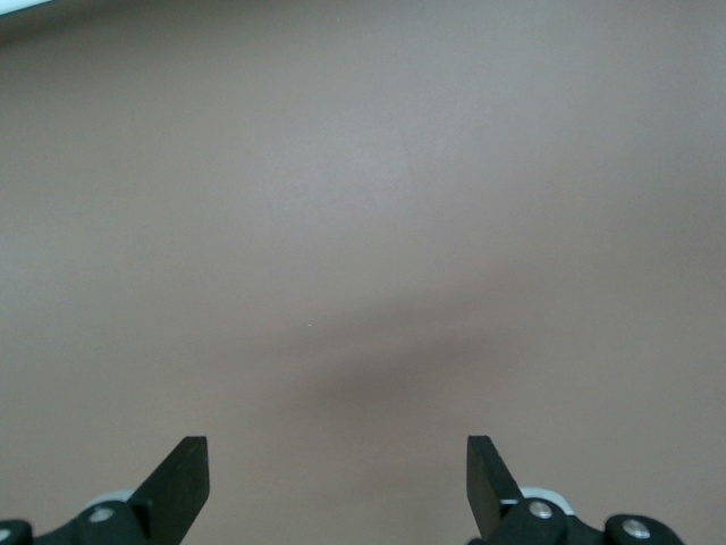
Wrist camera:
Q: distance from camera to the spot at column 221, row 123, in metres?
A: Maybe 0.542 metres.
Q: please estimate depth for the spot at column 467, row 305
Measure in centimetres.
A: Its depth is about 56.3 centimetres.
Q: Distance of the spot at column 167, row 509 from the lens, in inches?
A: The spot at column 167, row 509 sits about 4.8 inches away.
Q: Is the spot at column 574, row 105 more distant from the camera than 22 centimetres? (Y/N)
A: Y
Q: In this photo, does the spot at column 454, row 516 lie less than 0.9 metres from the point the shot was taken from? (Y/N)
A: Y
